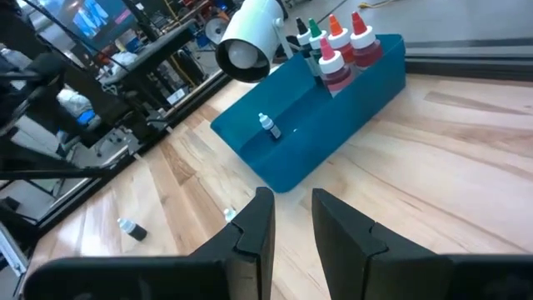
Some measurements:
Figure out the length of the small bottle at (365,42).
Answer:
Approximately 2.2 in
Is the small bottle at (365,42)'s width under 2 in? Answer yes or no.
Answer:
Yes
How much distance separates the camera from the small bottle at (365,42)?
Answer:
Approximately 12.7 in
